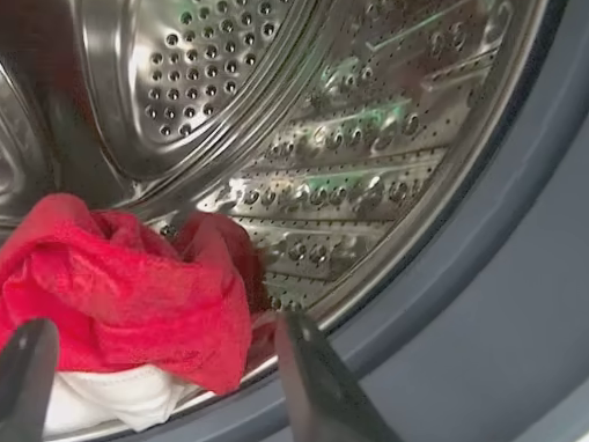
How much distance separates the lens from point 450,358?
167mm

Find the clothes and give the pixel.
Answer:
(91, 293)

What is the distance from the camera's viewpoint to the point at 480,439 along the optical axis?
149 mm

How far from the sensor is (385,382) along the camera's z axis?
177mm

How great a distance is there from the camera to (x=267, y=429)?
0.640 feet

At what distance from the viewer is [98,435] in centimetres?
19.1
